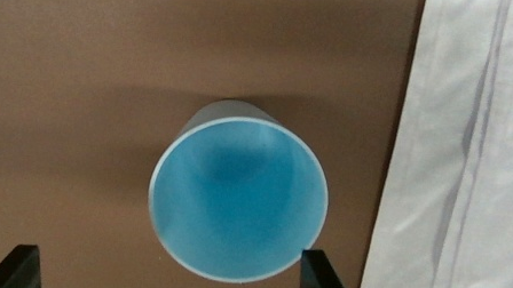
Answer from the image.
* **hand lateral shift for the blue cup:** 3.5 centimeters right
* **the cloth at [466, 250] from gripper fingertips:** 21.8 centimeters
* **the blue cup along-axis offset from the gripper tips:** 10.5 centimeters
